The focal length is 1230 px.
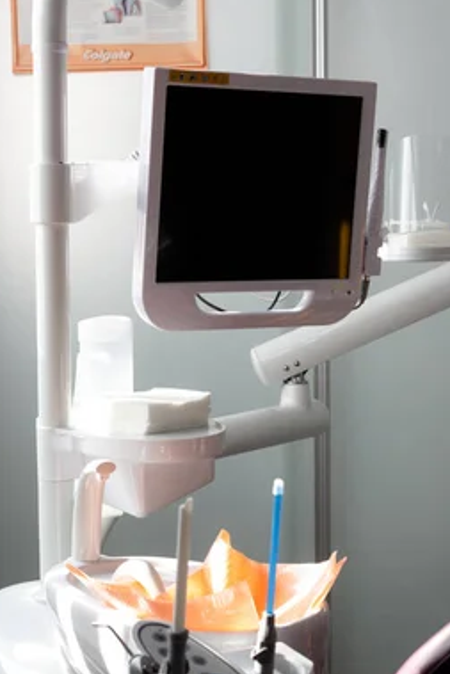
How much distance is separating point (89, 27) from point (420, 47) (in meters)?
0.74

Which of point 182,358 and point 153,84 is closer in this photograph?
point 153,84

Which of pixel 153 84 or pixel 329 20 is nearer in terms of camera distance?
pixel 153 84

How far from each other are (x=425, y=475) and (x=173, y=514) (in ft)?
1.96

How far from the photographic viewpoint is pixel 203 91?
1.47 metres

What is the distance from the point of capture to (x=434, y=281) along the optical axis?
199 centimetres

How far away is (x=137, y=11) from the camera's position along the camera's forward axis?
2783 millimetres

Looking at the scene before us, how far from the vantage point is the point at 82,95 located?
283cm

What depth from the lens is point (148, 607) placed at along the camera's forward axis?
149 cm

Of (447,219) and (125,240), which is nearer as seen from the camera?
(447,219)

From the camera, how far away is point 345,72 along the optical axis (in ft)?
9.03

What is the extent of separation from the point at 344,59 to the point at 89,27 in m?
0.58

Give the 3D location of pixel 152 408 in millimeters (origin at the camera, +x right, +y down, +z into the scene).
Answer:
(-97, 95, 1638)

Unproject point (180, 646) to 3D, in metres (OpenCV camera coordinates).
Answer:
(-0.04, 0.25, 0.99)

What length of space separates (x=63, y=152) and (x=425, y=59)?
1.28 meters

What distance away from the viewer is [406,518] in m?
2.85

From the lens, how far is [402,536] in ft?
9.36

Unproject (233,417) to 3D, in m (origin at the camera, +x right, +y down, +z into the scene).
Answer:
(0.01, 0.13, 2.05)

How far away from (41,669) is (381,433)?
1.39 metres

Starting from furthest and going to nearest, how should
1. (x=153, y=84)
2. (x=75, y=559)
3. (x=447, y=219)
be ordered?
(x=447, y=219), (x=75, y=559), (x=153, y=84)

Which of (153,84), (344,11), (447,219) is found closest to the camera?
(153,84)

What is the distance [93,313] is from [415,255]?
3.88 ft

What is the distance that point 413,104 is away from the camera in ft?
9.02
